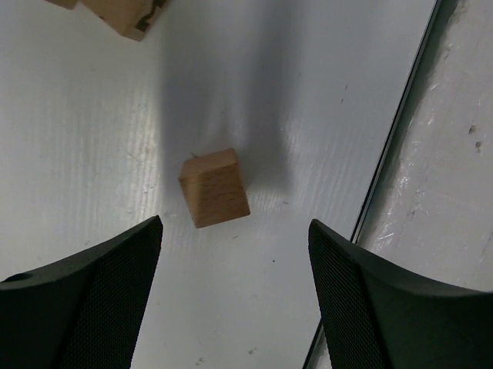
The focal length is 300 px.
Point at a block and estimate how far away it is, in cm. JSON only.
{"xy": [211, 182], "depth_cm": 14.9}
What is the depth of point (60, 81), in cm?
15.4
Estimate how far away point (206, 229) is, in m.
0.192
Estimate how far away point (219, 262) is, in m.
0.202
